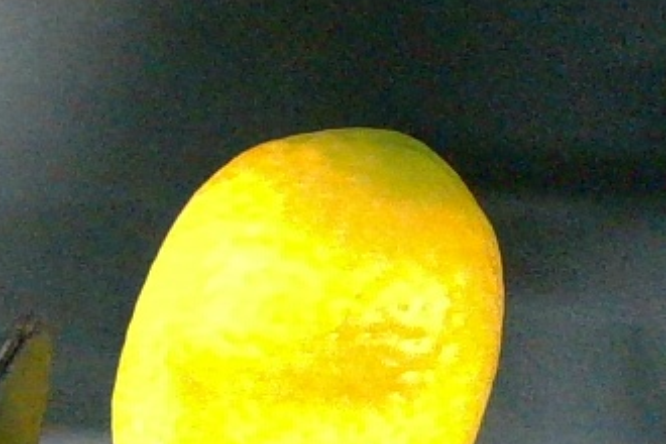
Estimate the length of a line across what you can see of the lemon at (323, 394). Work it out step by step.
Real size ≈ 5.1 cm
Edge pixels: (128, 332), (474, 442)
Size in pixels = √((474 − 128)² + (442 − 332)²) = 363 px
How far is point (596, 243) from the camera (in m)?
0.15
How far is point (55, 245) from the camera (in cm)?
16.9
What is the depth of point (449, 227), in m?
0.11
